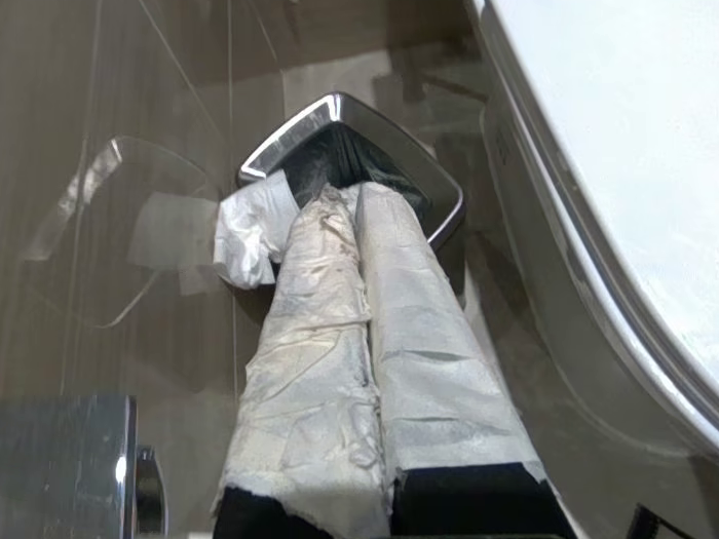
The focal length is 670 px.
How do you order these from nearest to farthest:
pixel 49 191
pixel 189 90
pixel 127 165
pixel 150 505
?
1. pixel 150 505
2. pixel 49 191
3. pixel 127 165
4. pixel 189 90

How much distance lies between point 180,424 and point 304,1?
770 millimetres

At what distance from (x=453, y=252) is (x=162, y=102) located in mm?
342

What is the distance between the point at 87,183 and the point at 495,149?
671 mm

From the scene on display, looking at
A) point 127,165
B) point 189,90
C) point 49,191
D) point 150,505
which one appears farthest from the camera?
point 189,90

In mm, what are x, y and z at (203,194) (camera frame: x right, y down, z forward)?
(-155, -74, 647)

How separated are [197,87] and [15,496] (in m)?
0.483

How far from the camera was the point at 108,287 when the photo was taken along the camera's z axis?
1.408 ft

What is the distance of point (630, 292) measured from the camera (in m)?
0.473

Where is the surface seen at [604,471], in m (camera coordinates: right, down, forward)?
(0.280, 0.234, 0.816)

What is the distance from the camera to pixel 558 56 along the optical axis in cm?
54.0

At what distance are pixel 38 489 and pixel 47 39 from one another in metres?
0.272

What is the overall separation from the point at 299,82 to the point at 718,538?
0.874 m

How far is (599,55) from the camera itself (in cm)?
53.1

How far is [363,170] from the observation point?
2.694 feet

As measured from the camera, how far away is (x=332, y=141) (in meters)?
0.780

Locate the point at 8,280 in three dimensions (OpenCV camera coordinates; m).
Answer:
(-0.182, 0.006, 0.330)

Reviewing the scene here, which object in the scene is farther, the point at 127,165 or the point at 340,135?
the point at 340,135

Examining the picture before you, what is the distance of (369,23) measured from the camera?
1.096 metres

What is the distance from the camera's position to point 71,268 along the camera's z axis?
39.0 cm

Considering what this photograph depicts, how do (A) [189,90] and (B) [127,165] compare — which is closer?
(B) [127,165]

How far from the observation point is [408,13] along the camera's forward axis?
1085 mm

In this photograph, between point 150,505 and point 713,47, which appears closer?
point 150,505
